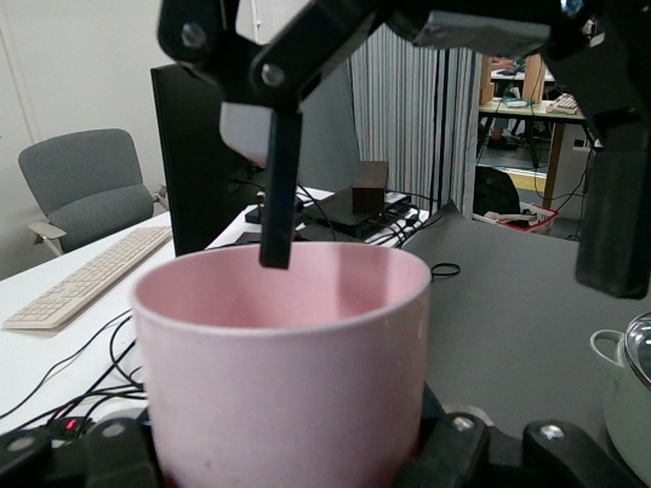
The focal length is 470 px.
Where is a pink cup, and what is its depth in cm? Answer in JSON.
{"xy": [286, 374], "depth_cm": 8.3}
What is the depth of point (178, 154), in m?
0.73
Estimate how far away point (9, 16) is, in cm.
190.2
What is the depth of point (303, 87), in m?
0.12
